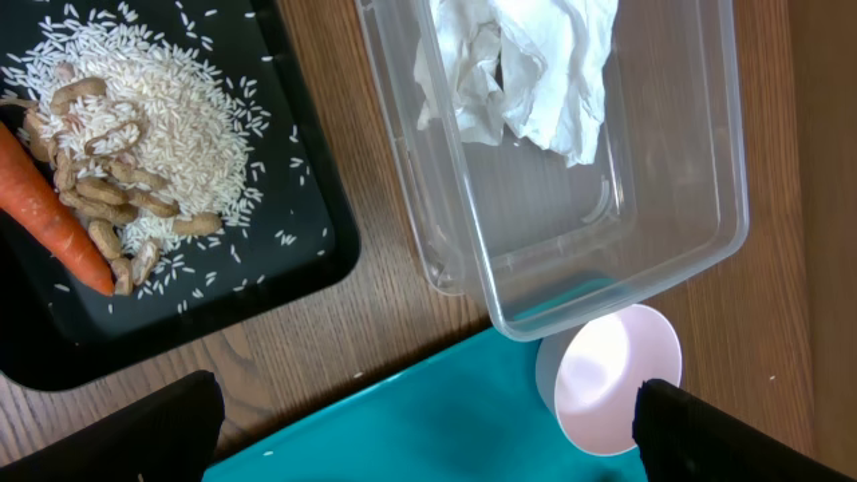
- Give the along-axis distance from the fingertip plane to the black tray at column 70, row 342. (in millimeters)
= 126
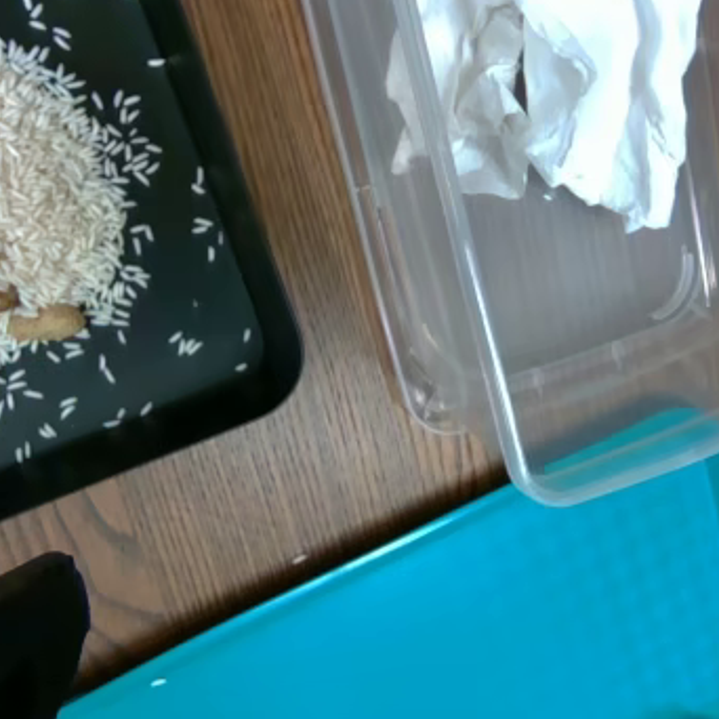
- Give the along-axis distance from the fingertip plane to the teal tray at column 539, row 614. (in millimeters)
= 188
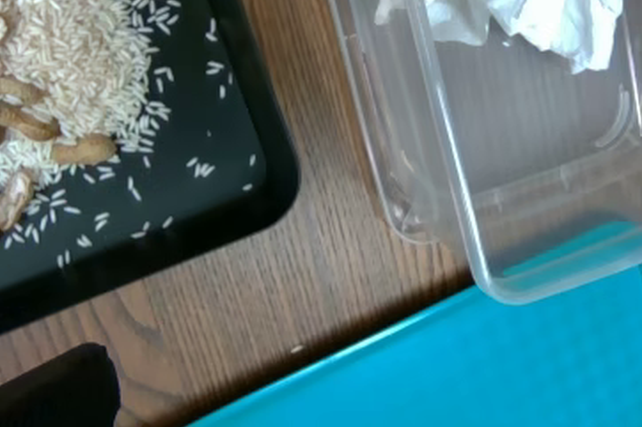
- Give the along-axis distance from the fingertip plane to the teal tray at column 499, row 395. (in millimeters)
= 188
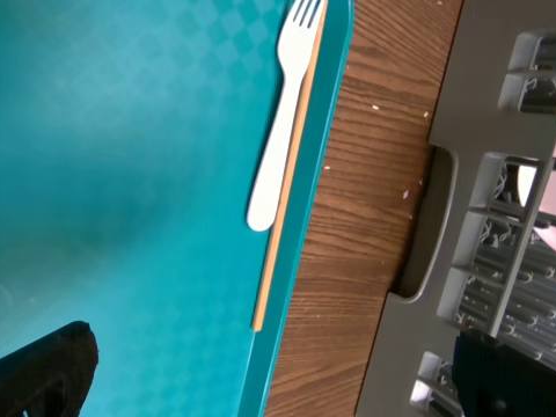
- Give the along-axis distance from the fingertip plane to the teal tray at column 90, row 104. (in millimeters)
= 123
